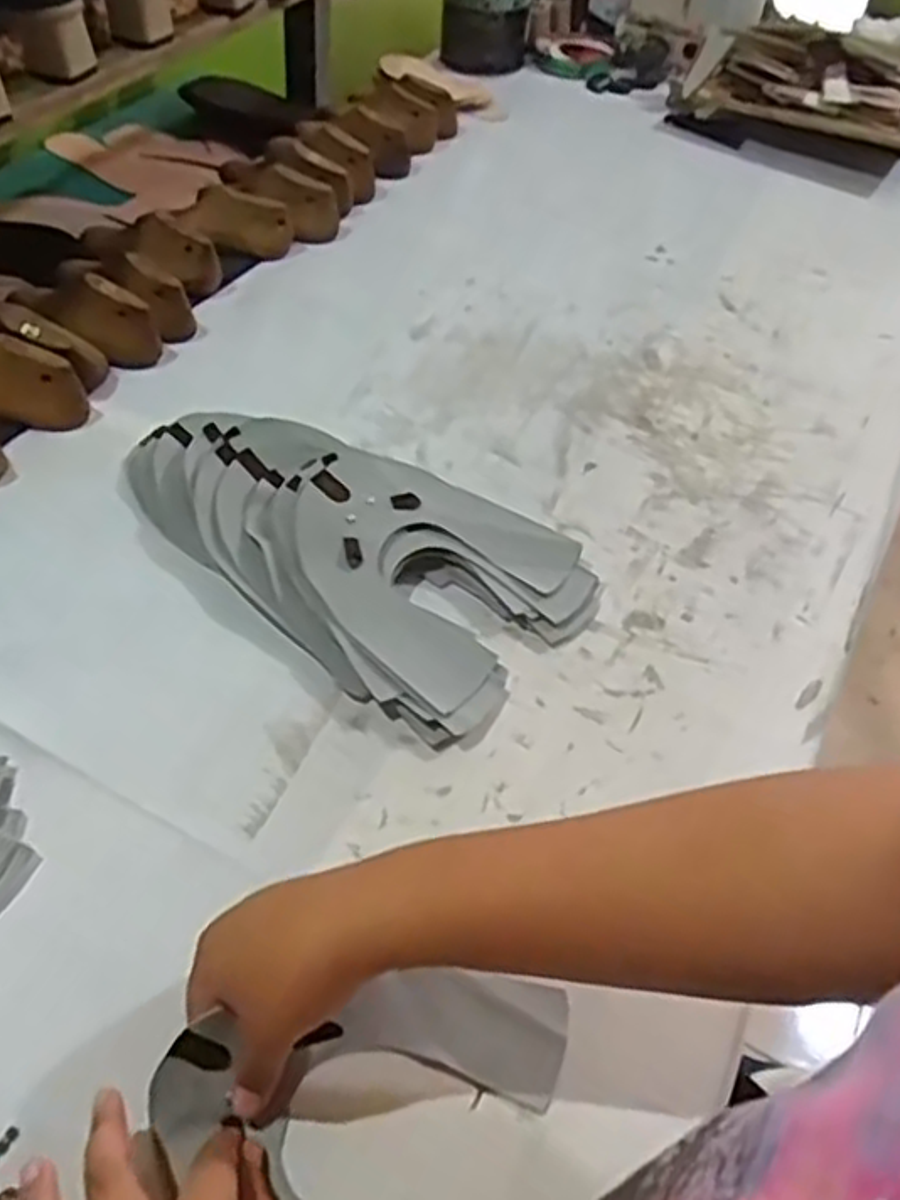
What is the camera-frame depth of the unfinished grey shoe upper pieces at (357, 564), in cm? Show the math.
Opposite edges: (182, 417), (562, 643)
Physical span across the line of sight: about 28.9 cm
Apparent span = sqrt((562 - 182)^2 + (643 - 417)^2) = 442 px
Focal length: about 980 px
Depth = focal length * physical span / apparent span = 980 * 28.9 / 442 = 64.1 cm
